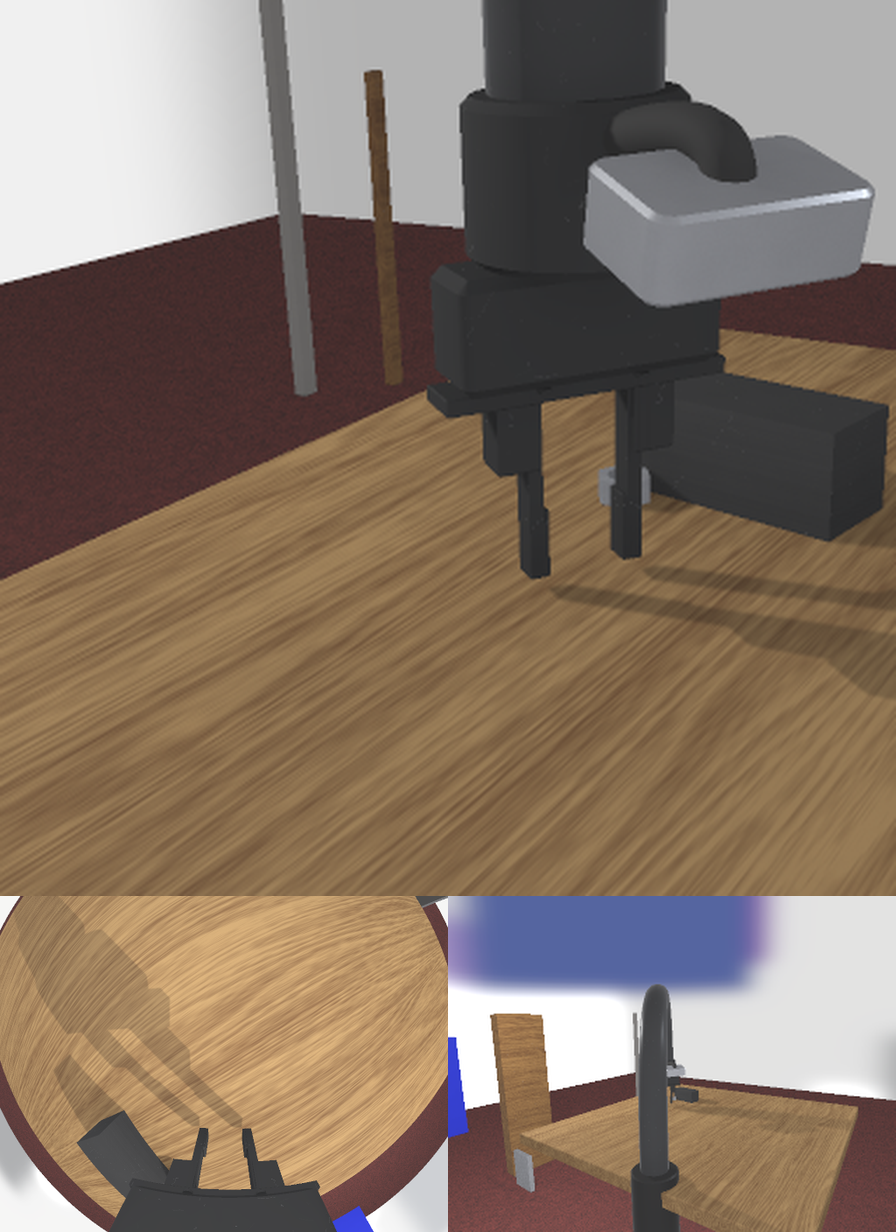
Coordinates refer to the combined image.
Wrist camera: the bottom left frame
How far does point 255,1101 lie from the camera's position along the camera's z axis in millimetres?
135

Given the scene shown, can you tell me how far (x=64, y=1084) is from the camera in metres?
0.137

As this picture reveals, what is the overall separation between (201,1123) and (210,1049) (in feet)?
0.202

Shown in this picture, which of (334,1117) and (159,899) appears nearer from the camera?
(159,899)

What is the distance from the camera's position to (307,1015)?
0.387ft

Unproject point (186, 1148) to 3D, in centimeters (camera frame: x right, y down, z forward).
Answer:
(-3.4, 7.7, 14.8)

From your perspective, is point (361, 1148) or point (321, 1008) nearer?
point (321, 1008)

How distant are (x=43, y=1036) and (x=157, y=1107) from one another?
0.163 m

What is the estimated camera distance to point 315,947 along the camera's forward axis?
0.342 feet

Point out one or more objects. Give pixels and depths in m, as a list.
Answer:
- block (121, 1154): 0.113 m

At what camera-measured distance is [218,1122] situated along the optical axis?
0.460 ft

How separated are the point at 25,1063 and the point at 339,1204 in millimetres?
3089

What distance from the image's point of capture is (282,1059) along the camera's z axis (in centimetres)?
12.6

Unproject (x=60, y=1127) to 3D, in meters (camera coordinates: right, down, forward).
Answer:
(-0.217, 0.084, 0.153)

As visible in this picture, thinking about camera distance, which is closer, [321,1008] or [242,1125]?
[321,1008]

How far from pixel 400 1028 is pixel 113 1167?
0.299 m

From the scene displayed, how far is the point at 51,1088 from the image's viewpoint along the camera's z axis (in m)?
0.140

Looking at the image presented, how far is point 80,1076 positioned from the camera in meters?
0.134
